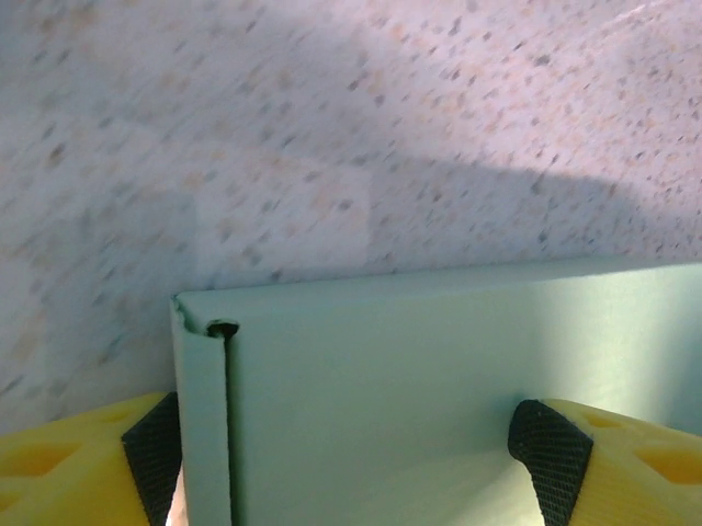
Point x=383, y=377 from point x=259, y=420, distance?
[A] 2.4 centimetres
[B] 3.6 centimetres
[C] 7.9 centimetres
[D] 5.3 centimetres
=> A
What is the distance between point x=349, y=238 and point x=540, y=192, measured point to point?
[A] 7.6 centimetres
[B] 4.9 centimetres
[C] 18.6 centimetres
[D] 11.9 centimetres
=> A
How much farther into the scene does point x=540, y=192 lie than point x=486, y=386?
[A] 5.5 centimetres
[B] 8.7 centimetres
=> A
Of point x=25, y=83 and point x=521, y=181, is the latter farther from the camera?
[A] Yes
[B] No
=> A
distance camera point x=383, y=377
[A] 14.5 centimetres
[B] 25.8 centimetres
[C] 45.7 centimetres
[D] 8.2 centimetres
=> D
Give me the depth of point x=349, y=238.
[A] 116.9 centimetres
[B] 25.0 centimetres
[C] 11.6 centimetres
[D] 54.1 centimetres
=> C
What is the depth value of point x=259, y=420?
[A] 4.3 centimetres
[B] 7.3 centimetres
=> B
